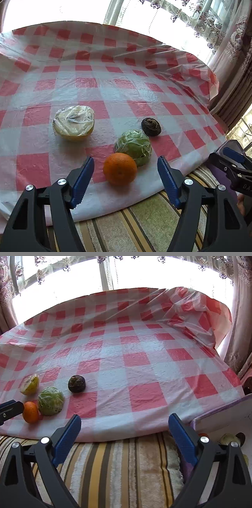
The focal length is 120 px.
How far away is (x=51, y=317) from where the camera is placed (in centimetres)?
49.3

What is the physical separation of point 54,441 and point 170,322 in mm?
508

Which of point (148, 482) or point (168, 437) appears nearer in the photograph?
point (148, 482)

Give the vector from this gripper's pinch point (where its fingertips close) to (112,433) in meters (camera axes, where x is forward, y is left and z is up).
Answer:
(0.028, 0.019, -0.034)

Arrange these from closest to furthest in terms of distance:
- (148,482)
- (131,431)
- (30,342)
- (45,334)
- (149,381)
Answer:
1. (148,482)
2. (131,431)
3. (149,381)
4. (30,342)
5. (45,334)

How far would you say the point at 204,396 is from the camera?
0.591 feet

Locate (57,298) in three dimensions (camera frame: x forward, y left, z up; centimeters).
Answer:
(50.0, 41.2, 51.0)

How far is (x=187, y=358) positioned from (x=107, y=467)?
0.908ft

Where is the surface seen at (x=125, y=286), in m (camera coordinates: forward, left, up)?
(0.531, 0.000, 0.550)

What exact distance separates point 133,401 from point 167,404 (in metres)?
0.056

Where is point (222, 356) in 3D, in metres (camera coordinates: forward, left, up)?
(0.826, -0.894, 0.242)

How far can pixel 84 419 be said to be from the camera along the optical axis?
0.176 m

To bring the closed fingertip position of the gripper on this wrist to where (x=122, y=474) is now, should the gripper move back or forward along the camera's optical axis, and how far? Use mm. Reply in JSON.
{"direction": "back", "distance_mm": 19}

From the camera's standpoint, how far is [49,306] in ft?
1.684

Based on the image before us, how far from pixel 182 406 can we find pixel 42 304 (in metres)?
0.881

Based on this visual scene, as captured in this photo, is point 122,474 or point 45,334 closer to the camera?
point 122,474

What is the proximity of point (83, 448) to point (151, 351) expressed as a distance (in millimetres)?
260

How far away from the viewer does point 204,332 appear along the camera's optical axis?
0.275 metres

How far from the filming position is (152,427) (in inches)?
6.19

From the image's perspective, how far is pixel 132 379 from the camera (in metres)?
0.229

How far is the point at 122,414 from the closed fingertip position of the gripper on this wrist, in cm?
5.0

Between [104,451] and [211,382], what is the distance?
23.2 centimetres

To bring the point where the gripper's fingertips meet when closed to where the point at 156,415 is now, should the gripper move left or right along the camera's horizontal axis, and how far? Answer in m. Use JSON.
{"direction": "right", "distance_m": 0.045}

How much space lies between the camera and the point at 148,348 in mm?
306

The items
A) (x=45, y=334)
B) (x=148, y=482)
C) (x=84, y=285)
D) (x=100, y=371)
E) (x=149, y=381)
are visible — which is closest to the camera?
(x=148, y=482)

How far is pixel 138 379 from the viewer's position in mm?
227

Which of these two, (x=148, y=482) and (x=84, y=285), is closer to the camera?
(x=148, y=482)
